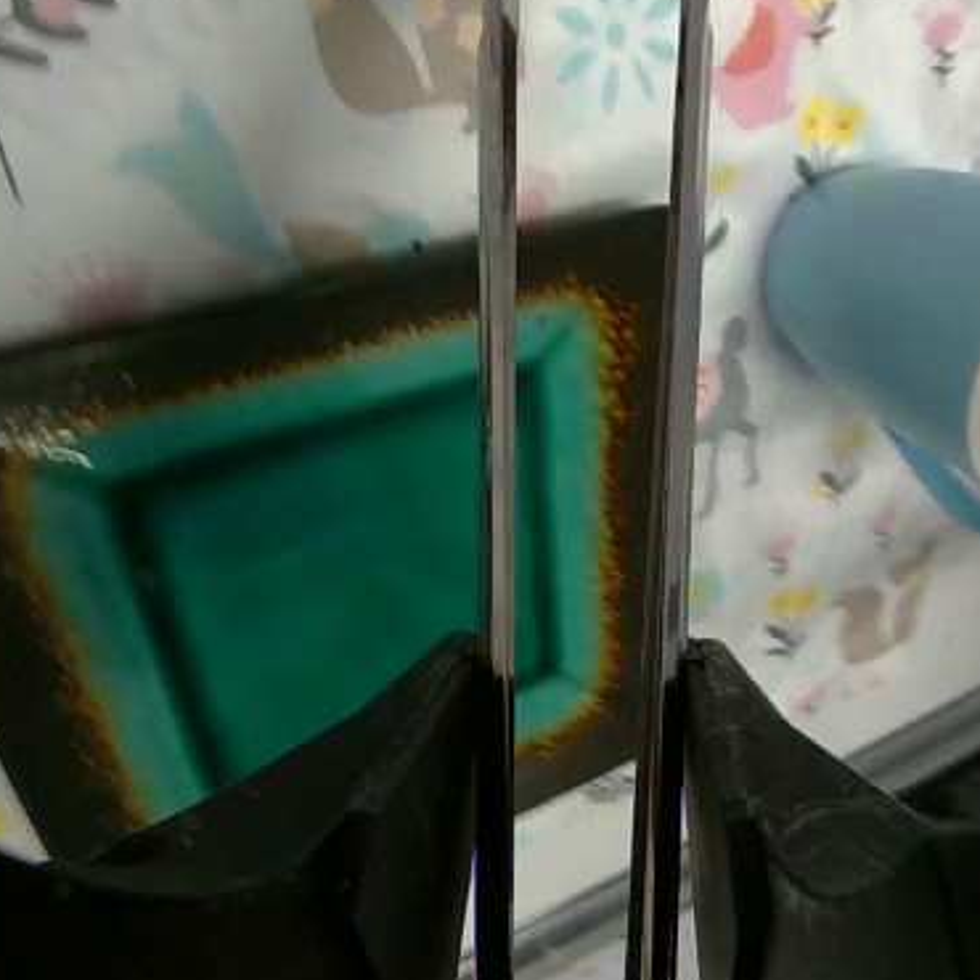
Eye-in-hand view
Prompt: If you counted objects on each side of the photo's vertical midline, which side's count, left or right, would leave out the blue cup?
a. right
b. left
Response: b.

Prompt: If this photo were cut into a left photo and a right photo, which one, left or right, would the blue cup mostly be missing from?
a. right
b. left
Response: b.

